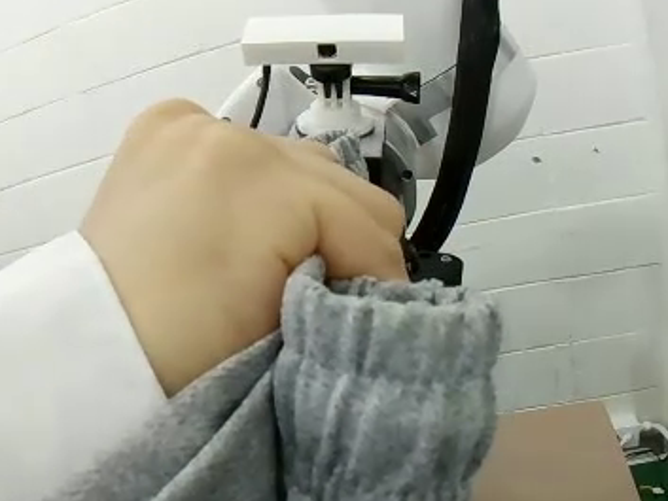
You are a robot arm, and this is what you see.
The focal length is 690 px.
The distance between the lens and point [517, 21] is 1.56 meters.
The distance between the lens and point [665, 114] is 1.55 meters.
The distance between the lens and point [623, 69] is 1.55 meters.
The distance between the lens and point [29, 157] is 1.83 meters.
